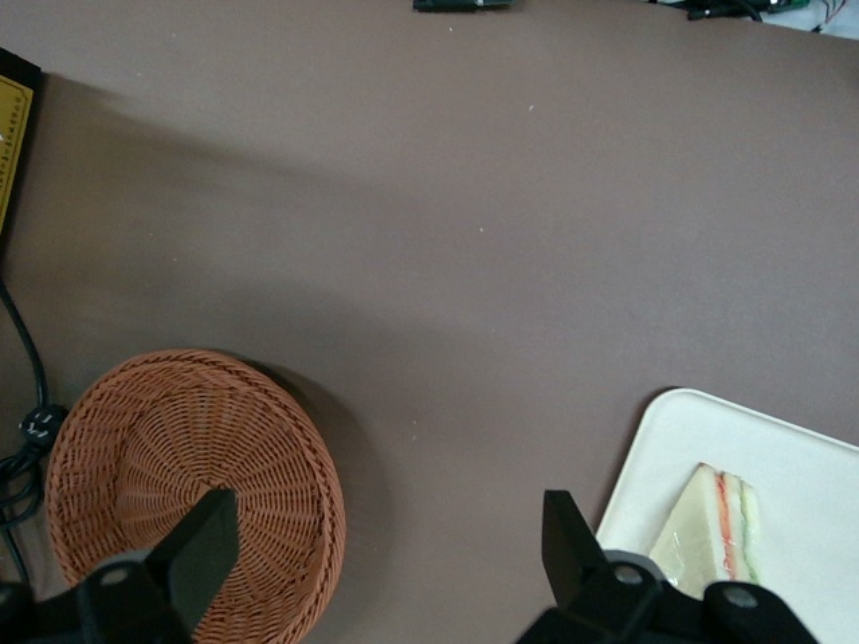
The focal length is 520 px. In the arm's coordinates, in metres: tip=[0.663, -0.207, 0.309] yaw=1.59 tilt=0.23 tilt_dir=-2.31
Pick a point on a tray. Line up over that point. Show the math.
Tray: pixel (805, 463)
Where the gripper would land: (476, 384)
Error right in the image ≈ 0.269 m
Error up in the image ≈ -0.063 m
Image right, in the arm's axes = (cos(yaw), sin(yaw)) = (cos(1.59), sin(1.59)) = (-0.019, 1.000)
Image up, in the arm's axes = (-sin(yaw), cos(yaw)) = (-1.000, -0.019)
Move = error right × image right + error up × image up = 0.269 × (-0.019, 1.000) + (-0.063) × (-1.000, -0.019) = (0.058, 0.270) m
Goal = tip + move = (0.663, -0.207) + (0.058, 0.270) = (0.721, 0.063) m
Distance to move = √(0.058² + 0.270²) = 0.276 m
Lined up already (within 0.02 m)? 0.276 ≥ 0.02, so no
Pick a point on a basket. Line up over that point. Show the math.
Basket: pixel (188, 470)
Where the gripper would land: (476, 384)
Error right in the image ≈ -0.281 m
Error up in the image ≈ -0.085 m
Image right, in the arm's axes = (cos(yaw), sin(yaw)) = (cos(1.59), sin(1.59)) = (-0.019, 1.000)
Image up, in the arm's axes = (-sin(yaw), cos(yaw)) = (-1.000, -0.019)
Move = error right × image right + error up × image up = -0.281 × (-0.019, 1.000) + (-0.085) × (-1.000, -0.019) = (0.090, -0.279) m
Goal = tip + move = (0.663, -0.207) + (0.090, -0.279) = (0.753, -0.486) m
Distance to move = √(0.090² + (-0.279)²) = 0.293 m
Lined up already (within 0.02 m)? 0.293 ≥ 0.02, so no
